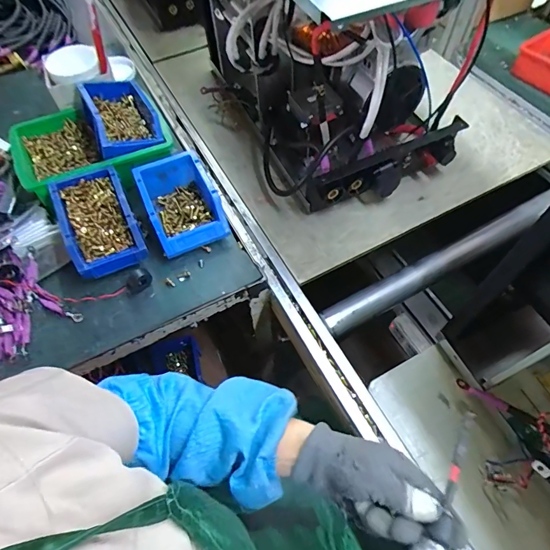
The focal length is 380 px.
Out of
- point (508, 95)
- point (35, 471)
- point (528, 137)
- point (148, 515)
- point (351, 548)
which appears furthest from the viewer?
point (508, 95)

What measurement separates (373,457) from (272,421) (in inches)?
3.89

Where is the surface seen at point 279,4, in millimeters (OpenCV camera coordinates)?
(6, -398, 562)

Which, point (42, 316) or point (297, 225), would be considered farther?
point (297, 225)

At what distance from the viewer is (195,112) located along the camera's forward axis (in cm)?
84.2

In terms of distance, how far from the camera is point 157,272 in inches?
23.40

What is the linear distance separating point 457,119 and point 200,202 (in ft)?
1.527

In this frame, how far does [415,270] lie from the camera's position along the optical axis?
25.08 inches

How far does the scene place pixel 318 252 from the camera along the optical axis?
633mm

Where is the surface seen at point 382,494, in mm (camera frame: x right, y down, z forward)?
(95, 194, 337)

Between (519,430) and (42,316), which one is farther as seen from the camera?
(42,316)

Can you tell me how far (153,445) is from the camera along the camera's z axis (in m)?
0.354

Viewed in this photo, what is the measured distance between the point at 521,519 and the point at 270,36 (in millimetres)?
728

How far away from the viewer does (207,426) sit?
375mm

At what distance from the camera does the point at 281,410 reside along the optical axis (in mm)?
390

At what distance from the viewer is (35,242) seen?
603 millimetres

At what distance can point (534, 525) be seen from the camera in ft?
1.404

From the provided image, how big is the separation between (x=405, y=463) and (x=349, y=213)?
17.19 inches

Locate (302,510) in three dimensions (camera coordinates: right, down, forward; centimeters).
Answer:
(3.9, 32.9, 53.1)

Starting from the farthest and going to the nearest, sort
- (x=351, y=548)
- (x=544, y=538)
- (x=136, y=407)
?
1. (x=351, y=548)
2. (x=544, y=538)
3. (x=136, y=407)

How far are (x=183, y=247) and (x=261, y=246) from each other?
135 mm

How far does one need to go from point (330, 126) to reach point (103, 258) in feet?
1.413
